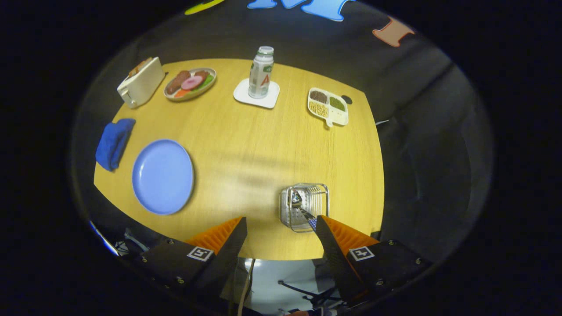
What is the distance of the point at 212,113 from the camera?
0.34m

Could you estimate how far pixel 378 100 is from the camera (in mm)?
577

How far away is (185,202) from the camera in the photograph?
0.772 ft

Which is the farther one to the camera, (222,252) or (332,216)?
(332,216)

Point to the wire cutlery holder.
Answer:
[306, 206]

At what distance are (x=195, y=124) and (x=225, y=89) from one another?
0.547 ft

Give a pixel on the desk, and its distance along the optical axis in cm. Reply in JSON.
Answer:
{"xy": [246, 145], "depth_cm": 33.7}

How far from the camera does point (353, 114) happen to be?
0.48 metres

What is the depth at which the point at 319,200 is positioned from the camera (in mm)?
327

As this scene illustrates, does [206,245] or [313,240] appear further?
[313,240]

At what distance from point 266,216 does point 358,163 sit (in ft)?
1.07

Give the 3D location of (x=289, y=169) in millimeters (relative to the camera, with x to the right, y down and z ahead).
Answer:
(10, 28, 345)

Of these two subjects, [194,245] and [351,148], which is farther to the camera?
[351,148]

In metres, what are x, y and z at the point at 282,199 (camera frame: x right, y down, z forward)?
(-0.007, 0.101, 0.306)

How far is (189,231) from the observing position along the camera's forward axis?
229 millimetres

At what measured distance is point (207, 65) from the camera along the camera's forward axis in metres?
0.38

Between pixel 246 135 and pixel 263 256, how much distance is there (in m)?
0.35

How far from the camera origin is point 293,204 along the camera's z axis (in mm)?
301

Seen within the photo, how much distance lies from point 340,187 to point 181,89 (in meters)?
0.60
